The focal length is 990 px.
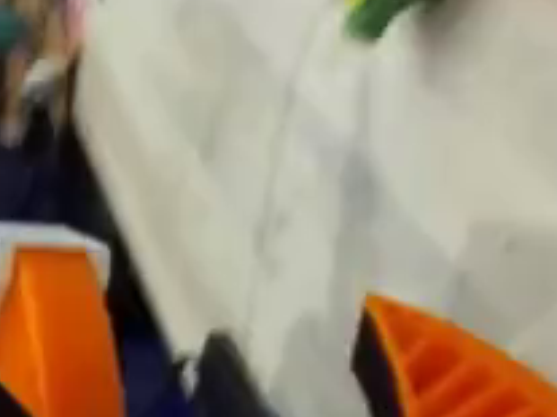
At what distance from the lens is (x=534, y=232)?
1.055ft

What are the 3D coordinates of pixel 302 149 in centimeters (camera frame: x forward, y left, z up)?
(47.7, -1.0, 2.7)

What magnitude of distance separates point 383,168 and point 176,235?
267mm

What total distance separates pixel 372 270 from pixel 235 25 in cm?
20.2

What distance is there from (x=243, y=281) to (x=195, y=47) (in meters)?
0.16

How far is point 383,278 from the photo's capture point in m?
0.41

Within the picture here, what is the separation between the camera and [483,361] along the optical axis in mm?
158

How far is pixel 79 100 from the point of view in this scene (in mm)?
923

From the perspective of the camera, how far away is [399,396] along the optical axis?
0.509 ft

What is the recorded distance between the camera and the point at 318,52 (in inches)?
18.23

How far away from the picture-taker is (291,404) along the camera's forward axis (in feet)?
1.57

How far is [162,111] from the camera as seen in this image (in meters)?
0.69

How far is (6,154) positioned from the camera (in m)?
1.08

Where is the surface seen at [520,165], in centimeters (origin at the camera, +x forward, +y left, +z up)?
(32.9, -7.4, 1.3)

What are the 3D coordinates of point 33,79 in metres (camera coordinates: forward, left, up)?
(1.434, 0.360, 0.192)
